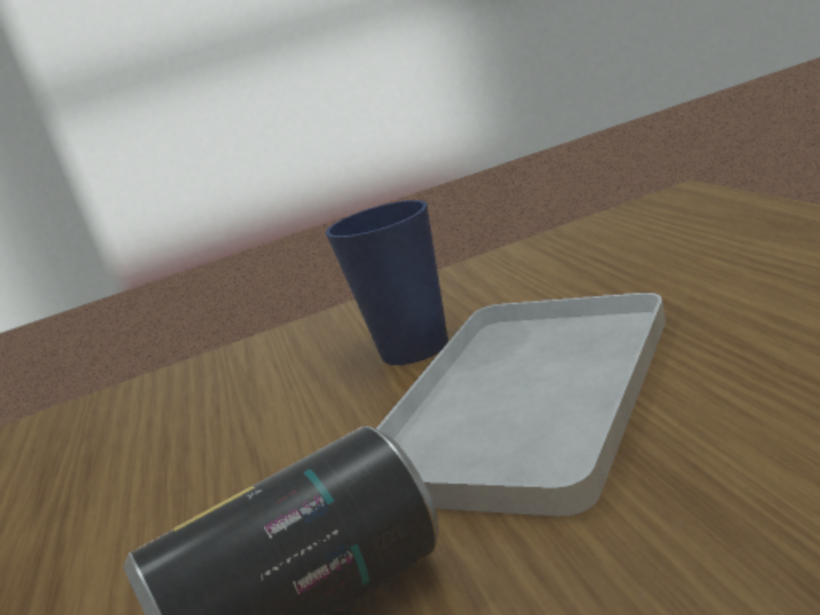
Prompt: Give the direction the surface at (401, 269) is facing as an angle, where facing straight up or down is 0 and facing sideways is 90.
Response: 84 deg

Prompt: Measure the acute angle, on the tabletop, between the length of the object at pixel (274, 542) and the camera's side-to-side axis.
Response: 32 deg

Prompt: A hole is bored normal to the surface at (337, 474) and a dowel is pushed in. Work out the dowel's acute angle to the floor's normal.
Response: 24 deg

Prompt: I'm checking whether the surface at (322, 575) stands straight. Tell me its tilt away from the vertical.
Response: 6 deg

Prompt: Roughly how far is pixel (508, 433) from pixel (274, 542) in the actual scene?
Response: 0.17 metres

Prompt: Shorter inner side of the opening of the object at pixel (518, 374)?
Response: 0.13 metres

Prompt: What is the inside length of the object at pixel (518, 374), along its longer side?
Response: 0.22 metres

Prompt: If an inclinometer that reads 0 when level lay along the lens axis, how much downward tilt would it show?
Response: 20 deg

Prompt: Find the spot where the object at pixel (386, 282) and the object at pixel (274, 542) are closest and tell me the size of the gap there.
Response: 0.18 metres

